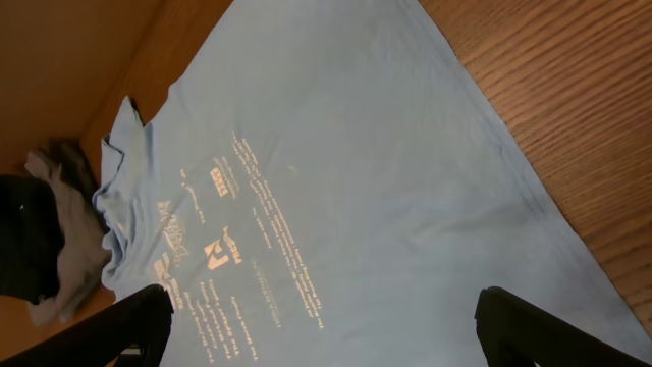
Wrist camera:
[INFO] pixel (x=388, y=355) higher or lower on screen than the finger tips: lower
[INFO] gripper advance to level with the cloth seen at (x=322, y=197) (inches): 9.9
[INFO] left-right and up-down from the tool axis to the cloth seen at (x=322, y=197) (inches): 0.1 left, then 3.7 down
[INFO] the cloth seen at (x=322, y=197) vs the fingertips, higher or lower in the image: higher
